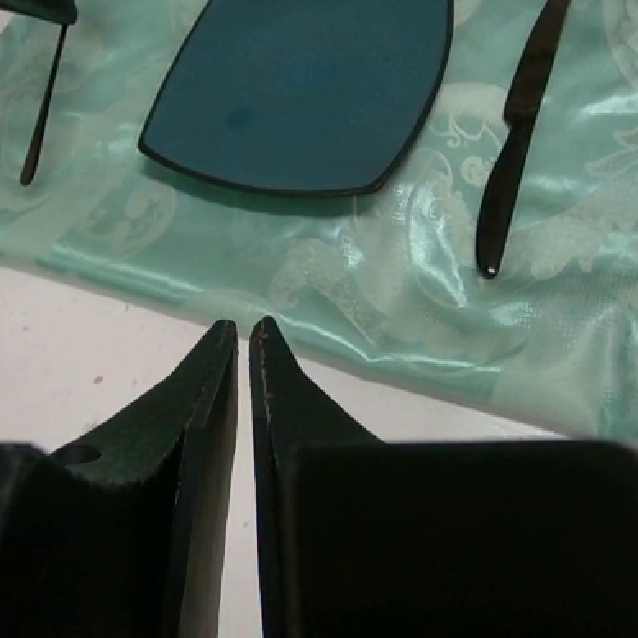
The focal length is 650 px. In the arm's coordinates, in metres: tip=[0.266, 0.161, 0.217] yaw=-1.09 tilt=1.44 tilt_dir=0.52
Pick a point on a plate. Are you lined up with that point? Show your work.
Plate: pixel (299, 89)
Going straight down, the gripper lands at: (382, 495)
Error right in the picture: about -0.022 m
Error up in the picture: about 0.241 m
Picture right, in the arm's axes = (cos(yaw), sin(yaw)) = (cos(-1.09), sin(-1.09)) = (0.462, -0.887)
Picture up, in the arm's axes = (-sin(yaw), cos(yaw)) = (0.887, 0.462)
Move = error right * picture right + error up * picture up = -0.022 * (0.462, -0.887) + 0.241 * (0.887, 0.462) = (0.204, 0.131) m
New position = tip + move = (0.266, 0.161) + (0.204, 0.131) = (0.470, 0.292) m
Distance to move = sqrt(0.204^2 + 0.131^2) = 0.242 m
Lined up (within 0.02 m)? 0.242 >= 0.02, so no
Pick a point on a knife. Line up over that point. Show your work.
Knife: pixel (538, 54)
Going straight down, the gripper lands at: (382, 495)
Error right in the picture: about 0.122 m
Error up in the picture: about 0.238 m
Picture right, in the arm's axes = (cos(yaw), sin(yaw)) = (cos(-1.09), sin(-1.09)) = (0.462, -0.887)
Picture up, in the arm's axes = (-sin(yaw), cos(yaw)) = (0.887, 0.462)
Move = error right * picture right + error up * picture up = 0.122 * (0.462, -0.887) + 0.238 * (0.887, 0.462) = (0.267, 0.002) m
New position = tip + move = (0.266, 0.161) + (0.267, 0.002) = (0.533, 0.163) m
Distance to move = sqrt(0.267^2 + 0.002^2) = 0.267 m
Lined up before the move (within 0.02 m)? 0.267 >= 0.02, so no
